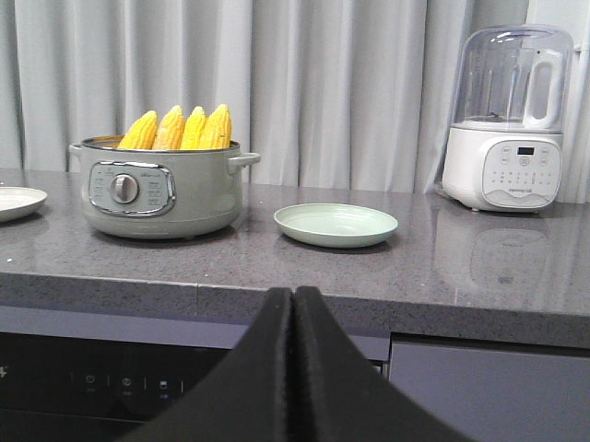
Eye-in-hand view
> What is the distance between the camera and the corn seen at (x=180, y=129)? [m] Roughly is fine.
about 0.79 meters
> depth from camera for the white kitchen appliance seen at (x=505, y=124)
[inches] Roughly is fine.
about 35 inches
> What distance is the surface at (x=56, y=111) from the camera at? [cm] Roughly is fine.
about 115 centimeters
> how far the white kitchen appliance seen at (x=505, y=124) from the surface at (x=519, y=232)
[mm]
about 231 millimeters
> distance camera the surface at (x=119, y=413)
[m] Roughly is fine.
about 0.59 meters
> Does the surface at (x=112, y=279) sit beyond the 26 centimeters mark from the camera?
yes
